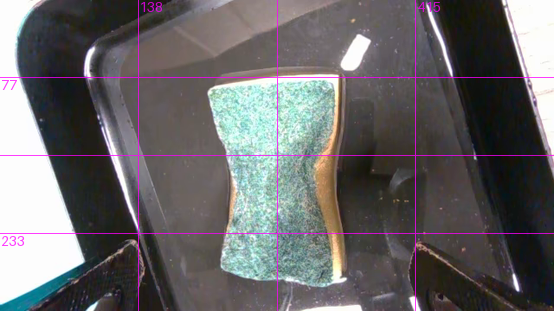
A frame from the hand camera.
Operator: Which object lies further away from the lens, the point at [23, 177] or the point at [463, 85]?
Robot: The point at [23, 177]
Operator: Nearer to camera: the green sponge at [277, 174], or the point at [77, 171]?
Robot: The green sponge at [277, 174]
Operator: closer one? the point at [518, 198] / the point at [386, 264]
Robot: The point at [518, 198]
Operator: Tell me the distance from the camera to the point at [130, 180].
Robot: 164 mm
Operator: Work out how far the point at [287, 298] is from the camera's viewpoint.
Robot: 150 mm
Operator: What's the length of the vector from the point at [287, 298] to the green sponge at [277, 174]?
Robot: 76 mm
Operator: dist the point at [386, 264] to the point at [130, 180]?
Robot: 146 mm
